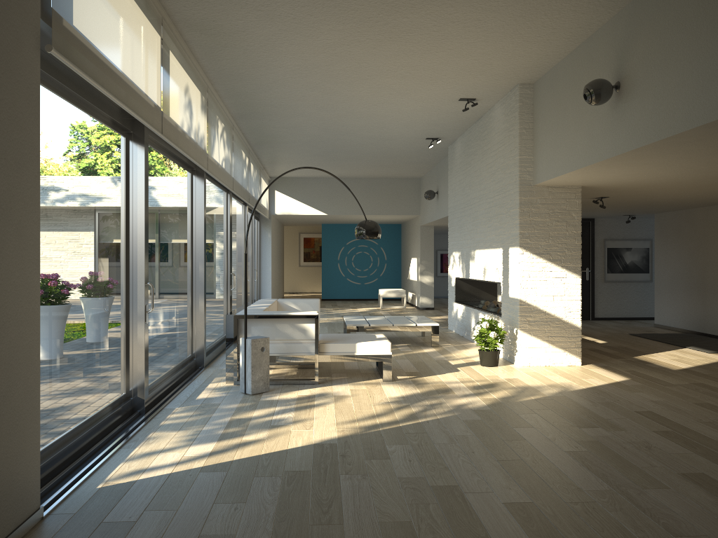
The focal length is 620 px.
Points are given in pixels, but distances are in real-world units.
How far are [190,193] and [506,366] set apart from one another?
3.83m

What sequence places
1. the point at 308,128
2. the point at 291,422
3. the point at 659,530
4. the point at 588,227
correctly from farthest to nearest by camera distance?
the point at 588,227 > the point at 308,128 > the point at 291,422 > the point at 659,530

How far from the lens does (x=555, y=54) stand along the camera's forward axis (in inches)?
226

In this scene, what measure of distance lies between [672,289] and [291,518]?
365 inches

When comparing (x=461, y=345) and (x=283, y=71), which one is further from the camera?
(x=461, y=345)

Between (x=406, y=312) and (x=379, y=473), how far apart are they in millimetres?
10559

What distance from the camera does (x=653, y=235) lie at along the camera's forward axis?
1194cm

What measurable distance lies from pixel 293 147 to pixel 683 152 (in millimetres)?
6883

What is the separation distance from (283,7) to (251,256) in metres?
7.76

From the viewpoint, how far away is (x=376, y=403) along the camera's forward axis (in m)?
4.95

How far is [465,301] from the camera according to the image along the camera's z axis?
32.5ft

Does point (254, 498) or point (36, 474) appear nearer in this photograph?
point (36, 474)

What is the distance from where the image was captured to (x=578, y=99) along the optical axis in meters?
5.53

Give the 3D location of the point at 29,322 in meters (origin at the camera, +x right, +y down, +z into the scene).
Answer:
(-1.40, 0.26, 2.64)

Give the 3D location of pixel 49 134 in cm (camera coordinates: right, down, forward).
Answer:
(-166, -68, 334)

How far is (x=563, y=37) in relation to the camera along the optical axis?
209 inches

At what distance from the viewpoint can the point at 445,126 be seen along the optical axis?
29.0 ft

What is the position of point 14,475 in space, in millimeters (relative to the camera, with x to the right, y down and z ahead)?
(-1388, 864, 2504)

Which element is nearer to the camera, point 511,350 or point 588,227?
point 511,350

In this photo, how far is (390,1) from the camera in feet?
15.0

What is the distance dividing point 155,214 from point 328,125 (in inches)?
164

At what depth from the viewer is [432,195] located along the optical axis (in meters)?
12.1

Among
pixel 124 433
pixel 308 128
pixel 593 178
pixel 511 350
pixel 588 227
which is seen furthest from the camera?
pixel 588 227
